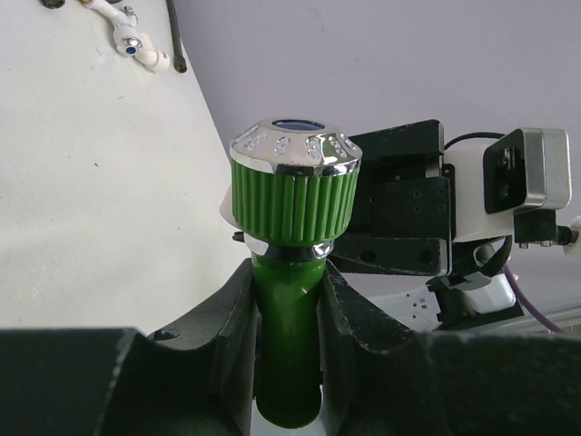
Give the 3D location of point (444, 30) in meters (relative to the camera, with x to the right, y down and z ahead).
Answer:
(0.296, -0.376, 0.687)

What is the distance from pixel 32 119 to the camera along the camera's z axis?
37.5 centimetres

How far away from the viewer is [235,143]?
10.1 cm

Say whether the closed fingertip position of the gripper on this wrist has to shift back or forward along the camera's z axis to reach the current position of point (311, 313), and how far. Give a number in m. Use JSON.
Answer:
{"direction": "back", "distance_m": 0.033}

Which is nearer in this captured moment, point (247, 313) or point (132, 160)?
point (247, 313)

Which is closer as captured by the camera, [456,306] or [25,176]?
[25,176]

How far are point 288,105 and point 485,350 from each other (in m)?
0.809

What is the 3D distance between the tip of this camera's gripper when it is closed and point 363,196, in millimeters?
116

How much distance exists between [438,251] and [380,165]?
0.069m

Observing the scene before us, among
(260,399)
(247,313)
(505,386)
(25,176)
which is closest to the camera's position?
(505,386)

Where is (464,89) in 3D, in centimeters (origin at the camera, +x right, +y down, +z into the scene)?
(34.2, -26.7, 70.4)

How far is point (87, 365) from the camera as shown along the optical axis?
32 mm

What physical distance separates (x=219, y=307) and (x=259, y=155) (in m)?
0.041

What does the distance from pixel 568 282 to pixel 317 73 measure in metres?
0.692

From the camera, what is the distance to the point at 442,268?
7.98 inches

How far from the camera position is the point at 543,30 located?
650mm

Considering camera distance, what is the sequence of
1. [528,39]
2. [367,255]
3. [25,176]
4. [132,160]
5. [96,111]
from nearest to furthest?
[367,255] < [25,176] < [96,111] < [132,160] < [528,39]

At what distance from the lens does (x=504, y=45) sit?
2.198 ft

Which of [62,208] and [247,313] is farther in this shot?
[62,208]

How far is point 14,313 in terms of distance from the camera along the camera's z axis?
304 millimetres

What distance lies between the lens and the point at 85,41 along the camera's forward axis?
1.600 ft

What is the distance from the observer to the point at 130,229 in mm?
459

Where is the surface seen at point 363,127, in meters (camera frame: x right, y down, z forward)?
(0.153, -0.206, 0.766)

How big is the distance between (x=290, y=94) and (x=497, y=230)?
0.660 meters

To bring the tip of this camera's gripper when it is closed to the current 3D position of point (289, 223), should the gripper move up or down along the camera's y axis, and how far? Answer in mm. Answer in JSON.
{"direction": "up", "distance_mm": 17}

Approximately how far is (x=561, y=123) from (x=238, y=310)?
819mm

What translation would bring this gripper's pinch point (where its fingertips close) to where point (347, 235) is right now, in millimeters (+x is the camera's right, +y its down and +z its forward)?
(35, -10, 69)
